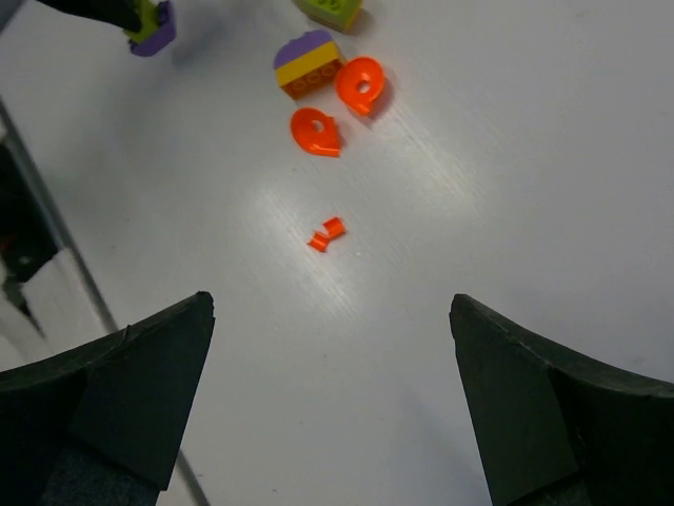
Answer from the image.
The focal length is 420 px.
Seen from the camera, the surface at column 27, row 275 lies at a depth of fifty-two centimetres.
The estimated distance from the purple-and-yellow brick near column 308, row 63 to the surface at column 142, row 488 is thirty-seven centimetres.
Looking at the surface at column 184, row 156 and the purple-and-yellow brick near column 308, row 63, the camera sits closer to the purple-and-yellow brick near column 308, row 63.
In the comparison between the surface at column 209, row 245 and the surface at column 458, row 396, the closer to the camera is the surface at column 458, row 396.
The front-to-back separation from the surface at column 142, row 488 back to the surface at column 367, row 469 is twenty-six centimetres.
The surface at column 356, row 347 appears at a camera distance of thirty-eight centimetres.
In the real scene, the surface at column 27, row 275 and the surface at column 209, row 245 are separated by twenty-seven centimetres, point to point.
